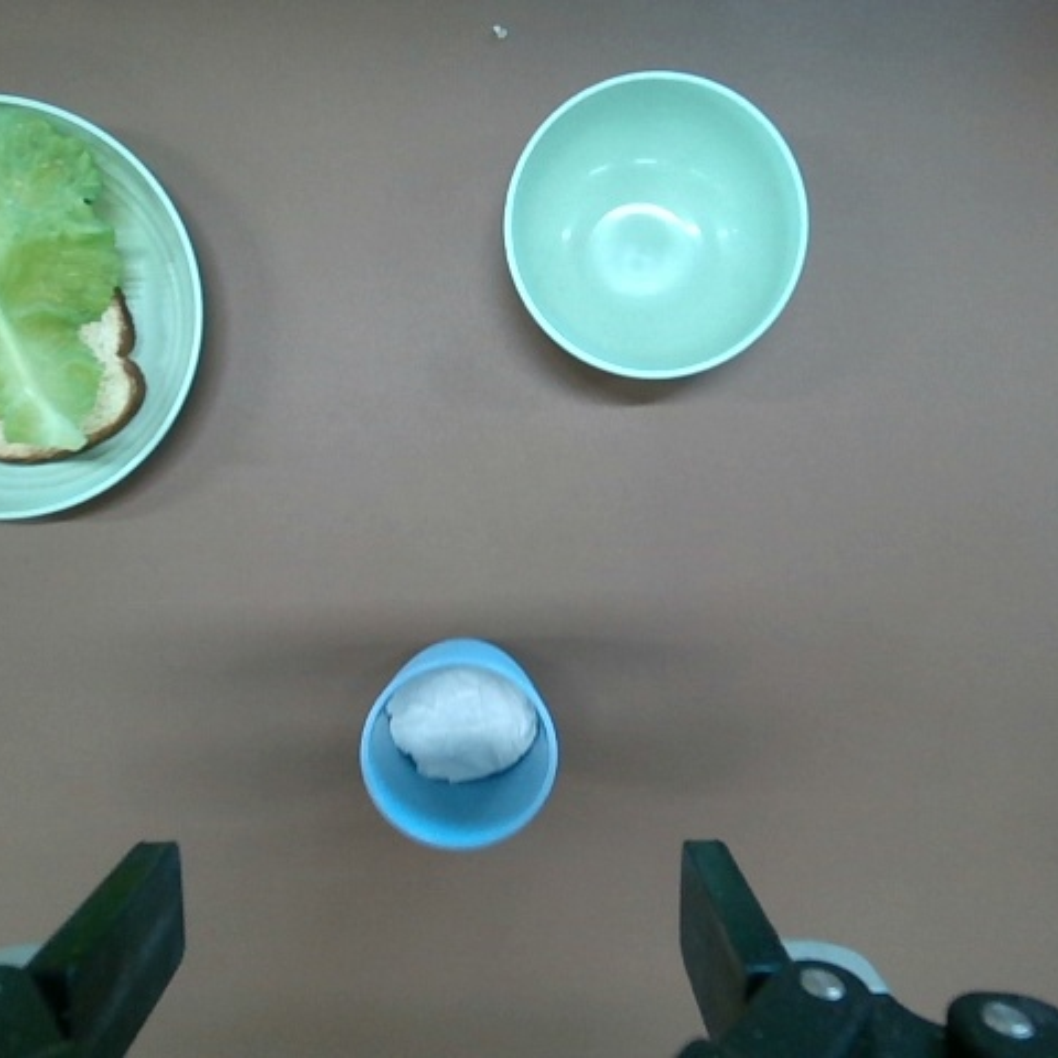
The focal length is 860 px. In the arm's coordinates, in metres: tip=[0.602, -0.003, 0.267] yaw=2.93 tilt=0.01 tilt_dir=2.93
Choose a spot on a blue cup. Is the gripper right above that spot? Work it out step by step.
Blue cup: pixel (459, 816)
Where the gripper would land: (463, 612)
Error right in the image ≈ -0.002 m
Error up in the image ≈ -0.077 m
Image right, in the arm's axes = (cos(yaw), sin(yaw)) = (cos(2.93), sin(2.93)) = (-0.978, 0.210)
Image up, in the arm's axes = (-sin(yaw), cos(yaw)) = (-0.210, -0.978)
Move = error right · image right + error up · image up = -0.002 · (-0.978, 0.210) + (-0.077) · (-0.210, -0.978) = (0.018, 0.075) m
Target = tip + move = (0.602, -0.003) + (0.018, 0.075) = (0.620, 0.072) m
Length of the move = √(0.018² + 0.075²) = 0.077 m
Lined up (within 0.02 m)? 0.077 ≥ 0.02, so no
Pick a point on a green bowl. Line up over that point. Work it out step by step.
Green bowl: pixel (653, 203)
Where the gripper would land: (463, 612)
Error right in the image ≈ 0.096 m
Error up in the image ≈ 0.201 m
Image right, in the arm's axes = (cos(yaw), sin(yaw)) = (cos(2.93), sin(2.93)) = (-0.978, 0.210)
Image up, in the arm's axes = (-sin(yaw), cos(yaw)) = (-0.210, -0.978)
Move = error right · image right + error up · image up = 0.096 · (-0.978, 0.210) + 0.201 · (-0.210, -0.978) = (-0.136, -0.176) m
Target = tip + move = (0.602, -0.003) + (-0.136, -0.176) = (0.466, -0.179) m
Length of the move = √((-0.136)² + (-0.176)²) = 0.222 m
Lined up to begin with (within 0.02 m)? 0.222 ≥ 0.02, so no
